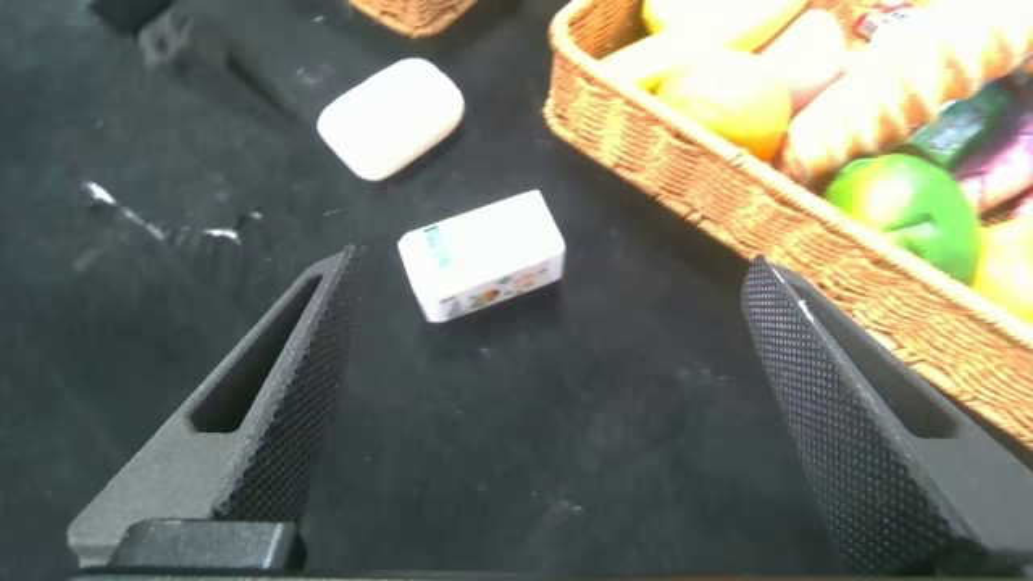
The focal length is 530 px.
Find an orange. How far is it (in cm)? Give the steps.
Position in the image: (727, 91)
Endpoints: (688, 66), (787, 123)
Span in pixels = sqrt((787 - 688)**2 + (123 - 66)**2) = 114 px
Physical span ~ 6.3 cm
Depth = focal length * physical span / span in pixels = 530 * 6.3 / 114 = 29.3 cm
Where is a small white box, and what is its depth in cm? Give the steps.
Position in the image: (481, 257)
Endpoints: (410, 283), (558, 230)
Span in pixels = sqrt((558 - 410)**2 + (283 - 230)**2) = 157 px
Physical span ~ 8.3 cm
Depth = focal length * physical span / span in pixels = 530 * 8.3 / 157 = 28.0 cm
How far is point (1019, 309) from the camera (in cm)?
25.3
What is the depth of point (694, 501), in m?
0.264
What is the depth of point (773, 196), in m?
0.268
